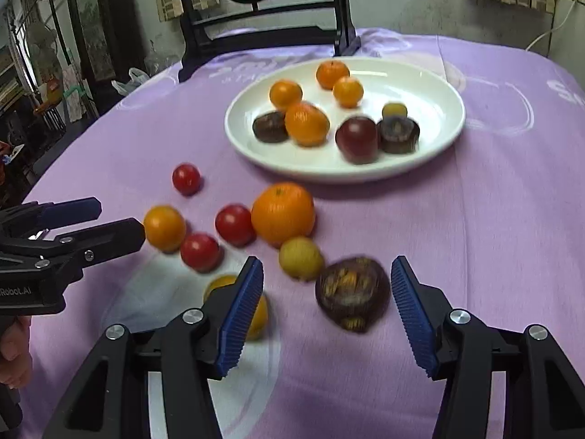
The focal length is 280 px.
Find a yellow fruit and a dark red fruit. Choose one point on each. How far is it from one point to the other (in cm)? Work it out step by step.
Yellow fruit: pixel (299, 258), depth: about 17.0 cm
Dark red fruit: pixel (358, 140), depth: about 22.8 cm
Gap across the image: about 9.3 cm
Depth gap = 22.8 - 17.0 = 5.8 cm
Total distance = sqrt(gap across the image^2 + depth gap^2) = sqrt(9.3^2 + 5.8^2) = 11.0 cm
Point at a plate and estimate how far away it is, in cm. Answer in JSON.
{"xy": [434, 103], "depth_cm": 29.7}
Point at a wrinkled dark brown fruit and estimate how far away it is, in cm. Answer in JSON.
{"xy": [353, 289], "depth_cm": 14.9}
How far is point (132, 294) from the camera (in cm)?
17.7
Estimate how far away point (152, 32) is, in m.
1.201
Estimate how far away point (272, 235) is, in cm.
18.6
